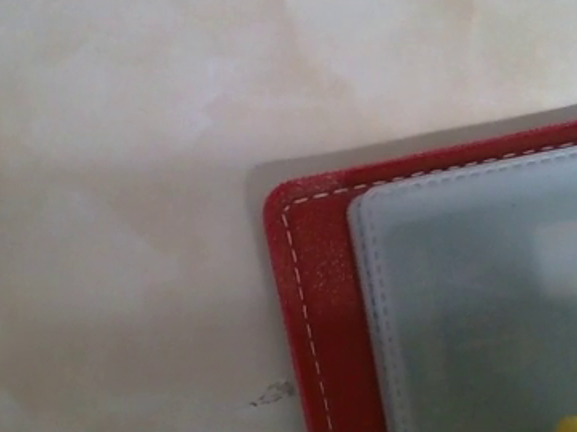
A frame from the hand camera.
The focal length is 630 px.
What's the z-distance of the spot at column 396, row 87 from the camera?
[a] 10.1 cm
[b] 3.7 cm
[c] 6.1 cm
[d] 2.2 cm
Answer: a
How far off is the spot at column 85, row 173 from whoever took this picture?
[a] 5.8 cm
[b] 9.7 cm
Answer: b
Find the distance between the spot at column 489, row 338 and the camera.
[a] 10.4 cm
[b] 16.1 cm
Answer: a
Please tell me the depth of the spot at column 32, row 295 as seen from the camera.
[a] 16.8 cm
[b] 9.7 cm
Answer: b
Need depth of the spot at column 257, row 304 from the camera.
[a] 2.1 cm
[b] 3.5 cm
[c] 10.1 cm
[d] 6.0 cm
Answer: c
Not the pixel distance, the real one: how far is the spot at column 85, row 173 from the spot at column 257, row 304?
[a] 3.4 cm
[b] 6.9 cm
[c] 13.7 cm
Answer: a
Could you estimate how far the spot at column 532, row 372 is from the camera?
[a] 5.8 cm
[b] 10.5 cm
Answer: b
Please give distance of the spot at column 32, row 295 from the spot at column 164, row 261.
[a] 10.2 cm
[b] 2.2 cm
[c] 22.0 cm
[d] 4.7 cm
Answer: b
